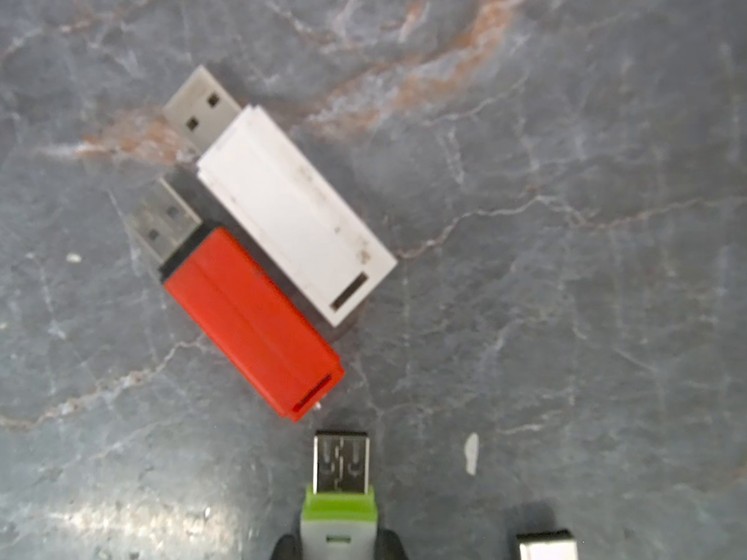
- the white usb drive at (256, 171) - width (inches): 0.7
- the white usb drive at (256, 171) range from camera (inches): 3.2
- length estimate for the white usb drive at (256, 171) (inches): 2.1
